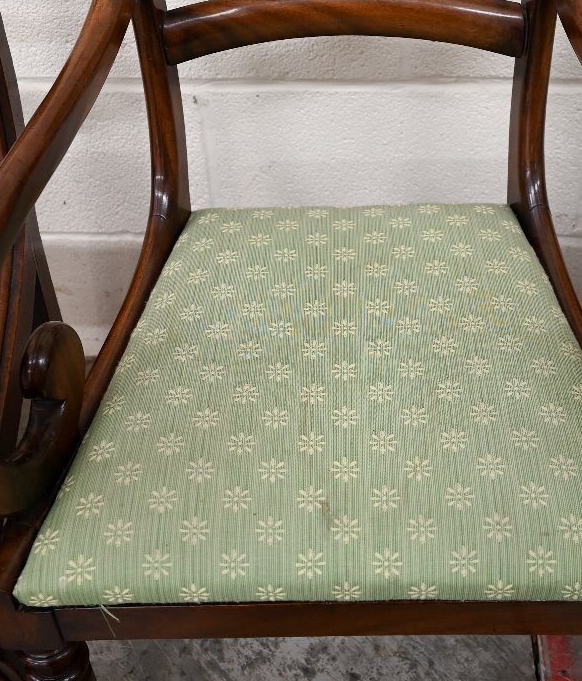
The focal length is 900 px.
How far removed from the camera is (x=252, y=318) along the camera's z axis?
2.48 feet

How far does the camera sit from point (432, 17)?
80 cm

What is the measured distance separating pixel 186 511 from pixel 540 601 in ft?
0.82

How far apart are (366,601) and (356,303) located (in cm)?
25

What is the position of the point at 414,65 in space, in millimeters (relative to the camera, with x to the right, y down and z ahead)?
(147, -327, 1041)

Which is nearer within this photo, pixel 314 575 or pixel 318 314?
pixel 314 575

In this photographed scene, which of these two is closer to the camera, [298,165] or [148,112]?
[148,112]

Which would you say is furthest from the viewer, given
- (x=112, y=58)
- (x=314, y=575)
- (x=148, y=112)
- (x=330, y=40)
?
(x=330, y=40)

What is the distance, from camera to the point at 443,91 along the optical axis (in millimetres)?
1061

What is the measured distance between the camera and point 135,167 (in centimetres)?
117

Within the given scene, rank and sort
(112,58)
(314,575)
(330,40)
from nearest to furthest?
(314,575), (112,58), (330,40)

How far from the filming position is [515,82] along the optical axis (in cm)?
86

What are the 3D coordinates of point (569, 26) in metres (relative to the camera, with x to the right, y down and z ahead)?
(0.22, -0.25, 0.70)

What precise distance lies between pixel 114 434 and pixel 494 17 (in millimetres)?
496

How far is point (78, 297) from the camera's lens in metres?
1.34

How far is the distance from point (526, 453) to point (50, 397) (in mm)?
339

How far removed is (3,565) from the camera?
63 cm

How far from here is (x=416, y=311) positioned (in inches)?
29.7

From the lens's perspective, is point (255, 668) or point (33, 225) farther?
point (255, 668)

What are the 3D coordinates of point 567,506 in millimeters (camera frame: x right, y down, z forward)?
(188, 113, 606)

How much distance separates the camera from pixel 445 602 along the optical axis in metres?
0.63

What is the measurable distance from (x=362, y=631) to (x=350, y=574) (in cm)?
8

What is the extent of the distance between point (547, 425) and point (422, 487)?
11 centimetres
